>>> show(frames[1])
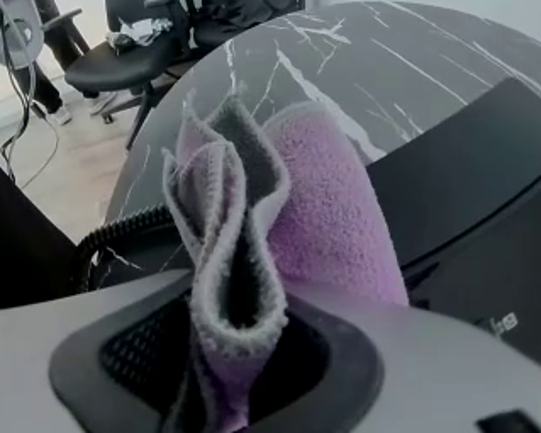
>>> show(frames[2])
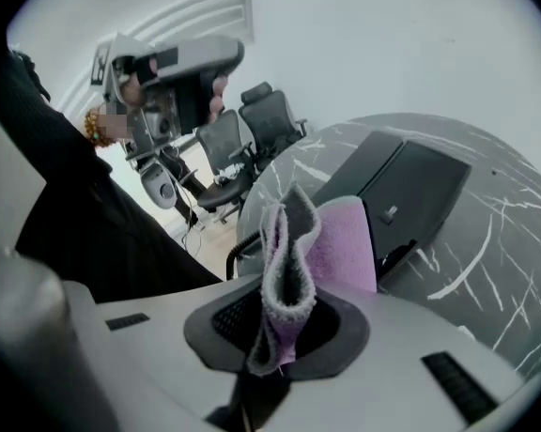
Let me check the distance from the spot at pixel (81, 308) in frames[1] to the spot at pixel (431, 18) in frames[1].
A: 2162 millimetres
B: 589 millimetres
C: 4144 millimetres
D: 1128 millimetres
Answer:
B
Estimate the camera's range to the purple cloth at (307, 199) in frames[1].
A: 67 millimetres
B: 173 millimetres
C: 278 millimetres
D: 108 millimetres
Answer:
D
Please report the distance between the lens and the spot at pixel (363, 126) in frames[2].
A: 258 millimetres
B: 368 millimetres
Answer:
B
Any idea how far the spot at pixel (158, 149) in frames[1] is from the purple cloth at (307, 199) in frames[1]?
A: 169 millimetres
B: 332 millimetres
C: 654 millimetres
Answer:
A
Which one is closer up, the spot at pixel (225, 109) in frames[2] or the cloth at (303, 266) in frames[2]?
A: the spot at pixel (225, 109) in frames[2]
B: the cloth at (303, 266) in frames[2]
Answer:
B
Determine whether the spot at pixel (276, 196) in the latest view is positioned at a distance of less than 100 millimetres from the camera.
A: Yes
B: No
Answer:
B
